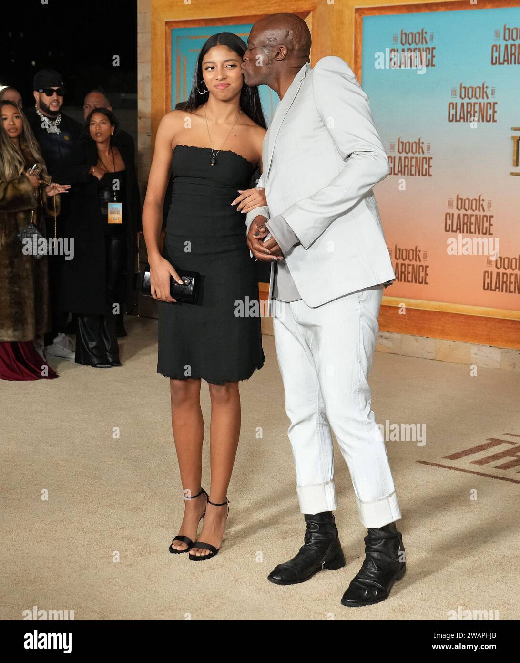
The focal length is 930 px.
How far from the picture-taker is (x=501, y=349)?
6453 millimetres

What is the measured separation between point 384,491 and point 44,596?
1.11 meters

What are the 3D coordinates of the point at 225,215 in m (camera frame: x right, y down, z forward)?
(-0.12, -0.39, 3.17)

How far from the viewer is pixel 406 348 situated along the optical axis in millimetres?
6969

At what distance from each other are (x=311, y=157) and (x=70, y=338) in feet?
14.9

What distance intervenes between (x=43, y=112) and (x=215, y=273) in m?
4.12

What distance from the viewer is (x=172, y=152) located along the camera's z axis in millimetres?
3203

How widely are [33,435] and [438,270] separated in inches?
129

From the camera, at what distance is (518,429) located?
4949mm

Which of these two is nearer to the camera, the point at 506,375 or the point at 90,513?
the point at 90,513

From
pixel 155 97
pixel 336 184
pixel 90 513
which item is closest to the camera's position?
pixel 336 184

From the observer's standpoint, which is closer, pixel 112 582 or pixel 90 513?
pixel 112 582

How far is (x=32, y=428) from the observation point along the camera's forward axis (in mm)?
4918

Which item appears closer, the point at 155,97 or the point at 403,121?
the point at 403,121

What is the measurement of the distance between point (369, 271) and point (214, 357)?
756 millimetres

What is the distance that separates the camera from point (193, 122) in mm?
3186

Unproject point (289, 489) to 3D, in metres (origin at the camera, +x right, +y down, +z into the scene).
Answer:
(0.13, 0.68, 4.01)

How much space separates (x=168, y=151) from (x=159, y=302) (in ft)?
1.71

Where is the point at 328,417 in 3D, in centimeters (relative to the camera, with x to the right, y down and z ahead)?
(20, 26, 280)

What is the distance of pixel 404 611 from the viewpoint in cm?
280

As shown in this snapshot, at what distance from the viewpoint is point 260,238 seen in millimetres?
2730

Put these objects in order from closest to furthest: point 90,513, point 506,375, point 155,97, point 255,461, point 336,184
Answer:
point 336,184 → point 90,513 → point 255,461 → point 506,375 → point 155,97

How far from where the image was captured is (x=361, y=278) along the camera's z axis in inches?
106
